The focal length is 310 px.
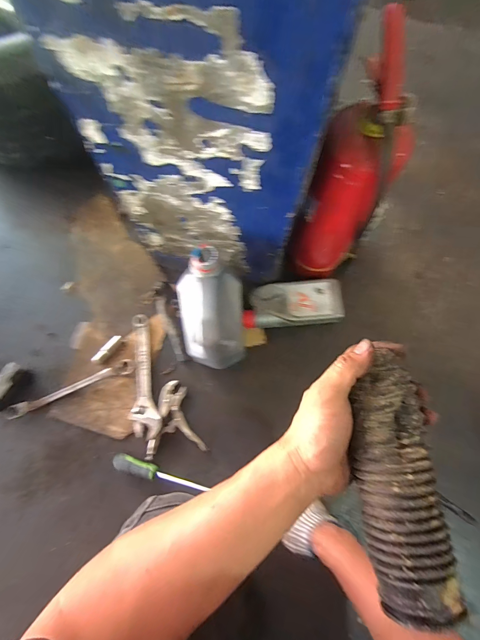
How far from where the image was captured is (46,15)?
10.78 inches

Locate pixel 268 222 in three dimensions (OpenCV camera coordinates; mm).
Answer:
(46, -159, 504)

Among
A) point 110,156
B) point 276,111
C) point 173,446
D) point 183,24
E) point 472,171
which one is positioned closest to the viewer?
point 183,24

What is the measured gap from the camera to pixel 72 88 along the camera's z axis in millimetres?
339

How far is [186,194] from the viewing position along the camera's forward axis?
47.8cm

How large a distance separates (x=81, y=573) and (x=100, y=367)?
0.51 m

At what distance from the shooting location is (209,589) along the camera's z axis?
0.844 ft

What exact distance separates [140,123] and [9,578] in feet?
3.10

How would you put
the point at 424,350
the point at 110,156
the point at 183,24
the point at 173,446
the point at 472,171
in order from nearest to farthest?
the point at 183,24
the point at 110,156
the point at 173,446
the point at 424,350
the point at 472,171

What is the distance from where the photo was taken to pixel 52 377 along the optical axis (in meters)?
0.72

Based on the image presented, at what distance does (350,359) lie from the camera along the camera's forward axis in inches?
10.43

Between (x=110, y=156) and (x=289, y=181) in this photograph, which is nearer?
(x=289, y=181)

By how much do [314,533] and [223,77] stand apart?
0.57m

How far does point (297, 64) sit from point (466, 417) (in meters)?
0.81

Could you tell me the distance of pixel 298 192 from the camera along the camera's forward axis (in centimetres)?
40.8

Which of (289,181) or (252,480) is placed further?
(289,181)

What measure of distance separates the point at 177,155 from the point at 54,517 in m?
0.80

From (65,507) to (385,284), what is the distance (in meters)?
0.93

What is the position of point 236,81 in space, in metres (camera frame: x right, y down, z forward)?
(-0.004, -0.222, 0.287)

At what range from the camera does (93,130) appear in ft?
1.30

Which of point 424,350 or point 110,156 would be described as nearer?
point 110,156

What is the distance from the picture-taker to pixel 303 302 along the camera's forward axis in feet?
2.42

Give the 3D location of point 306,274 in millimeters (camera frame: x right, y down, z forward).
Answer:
(160, -109, 747)
